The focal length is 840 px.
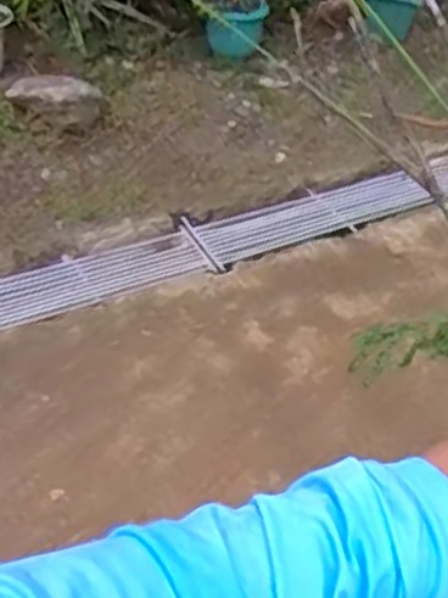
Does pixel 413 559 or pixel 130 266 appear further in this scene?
pixel 130 266

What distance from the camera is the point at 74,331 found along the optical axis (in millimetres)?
2021

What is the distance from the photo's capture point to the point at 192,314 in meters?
2.126

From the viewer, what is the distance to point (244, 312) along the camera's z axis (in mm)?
2128

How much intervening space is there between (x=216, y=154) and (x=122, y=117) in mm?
321

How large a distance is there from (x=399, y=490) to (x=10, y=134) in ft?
7.623

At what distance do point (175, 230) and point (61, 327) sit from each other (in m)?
0.499

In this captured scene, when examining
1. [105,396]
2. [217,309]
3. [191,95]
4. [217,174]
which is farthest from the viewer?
[191,95]

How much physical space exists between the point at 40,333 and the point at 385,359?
1.566 meters

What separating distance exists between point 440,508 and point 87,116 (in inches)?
92.03

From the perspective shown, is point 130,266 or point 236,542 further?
point 130,266

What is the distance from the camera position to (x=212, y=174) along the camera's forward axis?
101.07 inches

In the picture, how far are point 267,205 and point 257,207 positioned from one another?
0.036 m

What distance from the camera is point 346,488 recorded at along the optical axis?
14.05 inches

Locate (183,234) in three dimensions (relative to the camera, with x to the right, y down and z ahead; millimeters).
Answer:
(-111, -182, 2374)

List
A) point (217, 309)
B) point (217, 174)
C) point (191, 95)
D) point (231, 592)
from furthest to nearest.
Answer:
1. point (191, 95)
2. point (217, 174)
3. point (217, 309)
4. point (231, 592)

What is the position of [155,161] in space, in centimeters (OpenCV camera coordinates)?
(-21.1, -43.1, 264.6)

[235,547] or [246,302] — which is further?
[246,302]

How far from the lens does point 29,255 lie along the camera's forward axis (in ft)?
7.324

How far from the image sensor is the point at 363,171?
2708 mm

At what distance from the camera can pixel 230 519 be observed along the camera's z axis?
1.150 feet

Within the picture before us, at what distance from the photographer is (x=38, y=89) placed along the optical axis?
2.601 m

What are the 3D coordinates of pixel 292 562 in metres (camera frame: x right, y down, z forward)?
(0.028, 0.105, 0.335)
